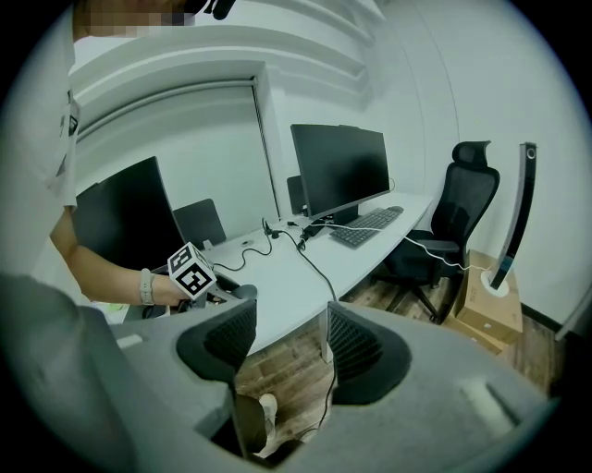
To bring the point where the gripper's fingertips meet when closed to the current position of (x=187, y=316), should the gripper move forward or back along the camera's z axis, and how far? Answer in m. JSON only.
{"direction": "back", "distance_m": 0.053}

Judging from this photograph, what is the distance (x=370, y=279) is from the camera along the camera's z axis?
1225 mm

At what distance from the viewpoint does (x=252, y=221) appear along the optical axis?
102.8 cm

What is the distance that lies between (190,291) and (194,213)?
0.495m

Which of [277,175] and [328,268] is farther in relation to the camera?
[277,175]

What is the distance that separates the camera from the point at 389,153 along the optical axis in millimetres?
1096

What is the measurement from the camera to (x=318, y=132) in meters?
0.411

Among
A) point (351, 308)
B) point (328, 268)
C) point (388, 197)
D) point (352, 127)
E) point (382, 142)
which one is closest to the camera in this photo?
point (351, 308)

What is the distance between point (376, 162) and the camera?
57.1cm

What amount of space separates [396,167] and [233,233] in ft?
5.217

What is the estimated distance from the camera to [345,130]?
457mm

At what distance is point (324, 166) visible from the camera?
1.480 ft

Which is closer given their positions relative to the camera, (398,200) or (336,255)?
(336,255)

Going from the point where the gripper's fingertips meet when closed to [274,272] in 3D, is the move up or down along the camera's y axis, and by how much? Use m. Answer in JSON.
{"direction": "down", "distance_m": 0.072}

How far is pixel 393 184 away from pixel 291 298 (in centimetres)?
149.0

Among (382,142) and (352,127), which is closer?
(352,127)

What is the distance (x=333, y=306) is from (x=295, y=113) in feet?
3.475

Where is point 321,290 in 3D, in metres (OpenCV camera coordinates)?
(0.075, 0.148, 0.354)

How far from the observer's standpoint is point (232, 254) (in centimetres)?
59.7

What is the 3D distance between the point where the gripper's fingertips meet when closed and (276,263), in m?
0.392

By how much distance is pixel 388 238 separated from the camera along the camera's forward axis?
1.641ft

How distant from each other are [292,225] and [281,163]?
1.341 ft

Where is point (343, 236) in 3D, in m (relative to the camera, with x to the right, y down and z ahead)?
(0.200, 0.004, 0.534)

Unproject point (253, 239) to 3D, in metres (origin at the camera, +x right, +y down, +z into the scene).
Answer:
(-0.202, 0.024, 0.701)

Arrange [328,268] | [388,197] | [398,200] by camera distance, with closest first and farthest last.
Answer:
[328,268] < [398,200] < [388,197]

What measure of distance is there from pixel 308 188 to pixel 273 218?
69.3 centimetres

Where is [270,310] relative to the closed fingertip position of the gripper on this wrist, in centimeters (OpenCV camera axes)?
(-5.0, 13.7, 21.5)
